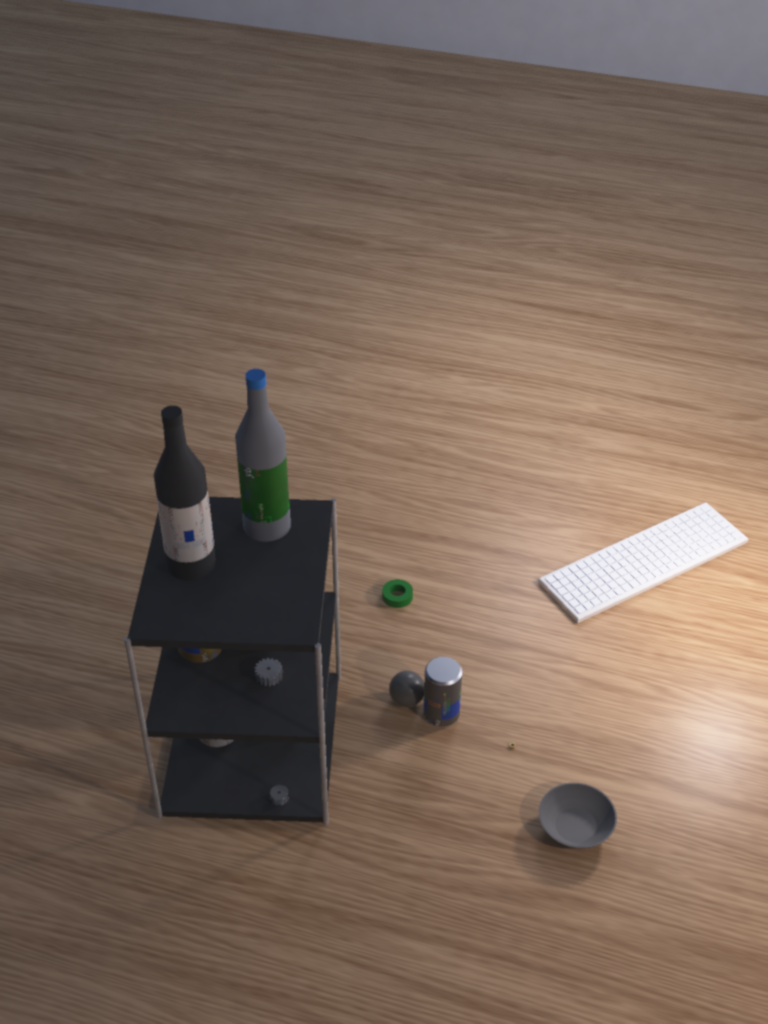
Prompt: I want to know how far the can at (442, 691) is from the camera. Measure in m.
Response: 2.42 meters

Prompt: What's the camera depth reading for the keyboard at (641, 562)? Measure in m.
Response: 2.78 meters

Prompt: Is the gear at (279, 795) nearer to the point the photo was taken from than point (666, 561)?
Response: Yes

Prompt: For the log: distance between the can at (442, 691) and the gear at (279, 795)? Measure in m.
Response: 0.33 meters

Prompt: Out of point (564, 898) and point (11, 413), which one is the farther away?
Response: Point (11, 413)

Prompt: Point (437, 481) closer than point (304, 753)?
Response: No

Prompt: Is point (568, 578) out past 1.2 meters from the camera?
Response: Yes

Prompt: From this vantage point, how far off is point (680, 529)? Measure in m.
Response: 2.85 meters

